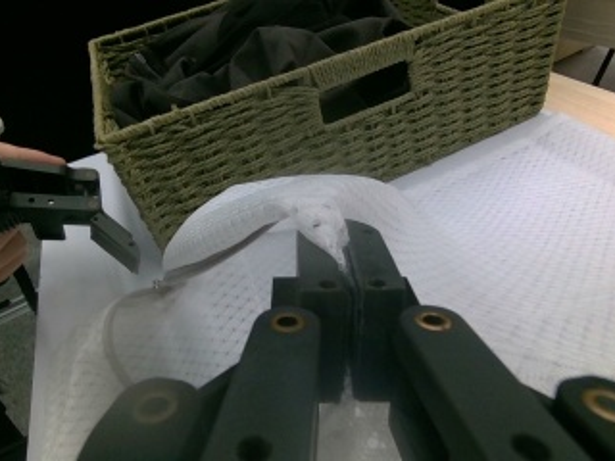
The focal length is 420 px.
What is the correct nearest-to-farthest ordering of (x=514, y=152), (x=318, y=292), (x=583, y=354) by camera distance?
(x=318, y=292) < (x=583, y=354) < (x=514, y=152)

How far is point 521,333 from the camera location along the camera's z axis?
0.25 m

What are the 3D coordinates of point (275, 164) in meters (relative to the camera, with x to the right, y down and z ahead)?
(-0.024, -0.051, 0.318)

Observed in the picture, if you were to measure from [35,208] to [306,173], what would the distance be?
0.614 feet

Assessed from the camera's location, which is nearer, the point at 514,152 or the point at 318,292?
the point at 318,292

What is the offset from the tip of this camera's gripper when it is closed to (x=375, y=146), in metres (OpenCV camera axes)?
(0.050, -0.077, 0.232)

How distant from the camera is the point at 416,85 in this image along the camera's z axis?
0.33 metres

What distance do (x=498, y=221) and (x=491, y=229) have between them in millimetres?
10

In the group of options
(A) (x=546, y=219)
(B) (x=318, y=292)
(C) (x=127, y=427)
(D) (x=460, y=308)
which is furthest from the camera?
(A) (x=546, y=219)

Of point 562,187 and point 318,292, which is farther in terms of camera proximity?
point 562,187

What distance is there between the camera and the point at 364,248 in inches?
3.78

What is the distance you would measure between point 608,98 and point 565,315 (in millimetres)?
302

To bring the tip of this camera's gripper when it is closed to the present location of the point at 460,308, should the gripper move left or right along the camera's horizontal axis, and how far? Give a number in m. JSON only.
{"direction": "right", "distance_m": 0.092}

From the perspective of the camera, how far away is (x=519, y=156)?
36.2 cm

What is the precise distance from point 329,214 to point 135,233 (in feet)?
1.04

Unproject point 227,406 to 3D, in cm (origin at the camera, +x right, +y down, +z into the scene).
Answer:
(-1.0, 2.3, 5.4)

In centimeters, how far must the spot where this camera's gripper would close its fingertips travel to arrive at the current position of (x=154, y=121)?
19.9

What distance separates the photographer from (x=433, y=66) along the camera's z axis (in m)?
0.32

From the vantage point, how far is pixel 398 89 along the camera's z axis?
334 mm

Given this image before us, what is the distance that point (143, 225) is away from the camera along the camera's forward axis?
15.33 inches

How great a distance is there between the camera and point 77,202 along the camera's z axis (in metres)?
0.25

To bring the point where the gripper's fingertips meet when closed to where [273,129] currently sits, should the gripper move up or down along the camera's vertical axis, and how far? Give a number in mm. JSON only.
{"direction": "up", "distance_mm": 82}

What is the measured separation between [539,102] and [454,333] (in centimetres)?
39.8

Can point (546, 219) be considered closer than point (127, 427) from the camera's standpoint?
No

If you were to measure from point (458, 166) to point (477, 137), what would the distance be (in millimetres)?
39

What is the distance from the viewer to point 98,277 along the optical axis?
1.150 ft

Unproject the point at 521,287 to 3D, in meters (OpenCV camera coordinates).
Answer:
(0.138, 0.037, 0.271)
